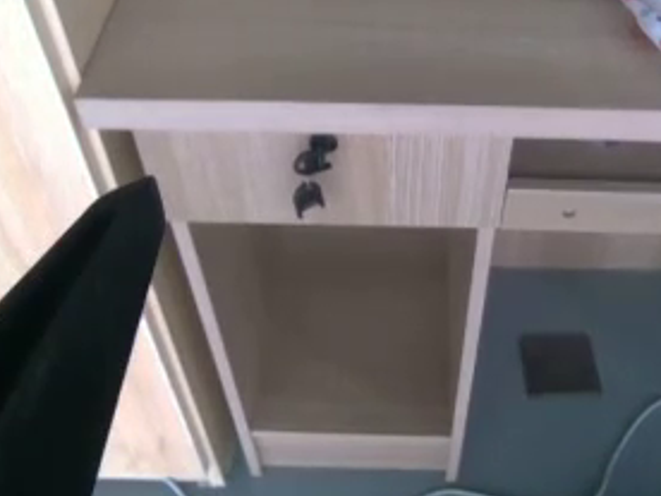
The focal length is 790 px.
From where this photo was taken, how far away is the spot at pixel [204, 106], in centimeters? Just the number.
53.4
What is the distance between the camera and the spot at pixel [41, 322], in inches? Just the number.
4.0
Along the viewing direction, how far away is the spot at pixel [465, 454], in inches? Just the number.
41.0
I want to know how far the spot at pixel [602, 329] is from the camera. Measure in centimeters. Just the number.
113.6
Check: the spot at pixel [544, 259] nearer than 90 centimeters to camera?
no
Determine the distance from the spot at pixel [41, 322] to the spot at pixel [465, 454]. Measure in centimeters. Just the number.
100.3
